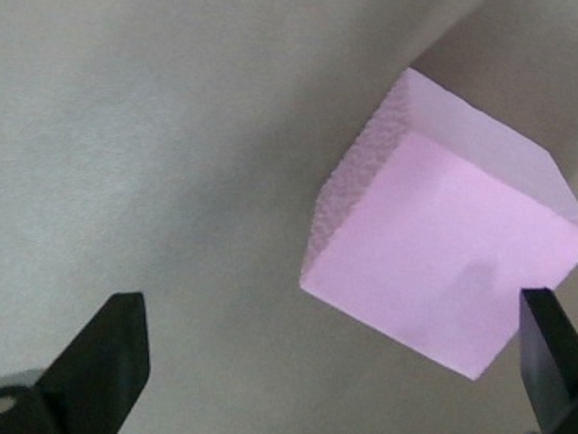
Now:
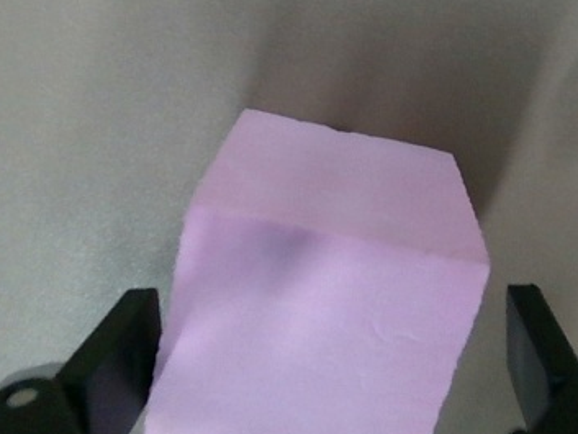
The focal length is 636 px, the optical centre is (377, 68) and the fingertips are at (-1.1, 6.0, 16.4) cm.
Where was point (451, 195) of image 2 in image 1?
[557, 180]
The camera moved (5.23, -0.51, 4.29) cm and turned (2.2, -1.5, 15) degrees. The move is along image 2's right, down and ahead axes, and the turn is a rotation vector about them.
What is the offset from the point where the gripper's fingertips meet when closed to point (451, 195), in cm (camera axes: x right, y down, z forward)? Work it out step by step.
Match in image 1: (557, 180)
Lens distortion: small
Without the rotation = (557, 180) rotated by (-2.2, 1.5, -15) degrees = (603, 153)
Shift in x = 603 - 451 = 152 px
Pixels from centre = 603 - 377 = 226 px
Depth = (focal length * move right - pixels from centre * move ahead) / shift = (636 * 5.23 - 226 * 4.29) / 152 = (3326.28 - 969.54) / 152 = 2356.74 / 152 = 15.5 cm
Right of the camera = (x - centre x) * depth / focal length = (451 - 377) * 15.5 / 636 = 1.8 cm
Down from the camera = (y - centre y) * depth / focal length = (195 - 68) * 15.5 / 636 = 3.1 cm
Offset = (right, down, depth) - fingertips = (1.8, 3.1, 15.5) - (-1.1, 6.0, 16.4) = (2.9, -2.9, -0.9) cm
If I closed now, would that point be between the fingertips? no
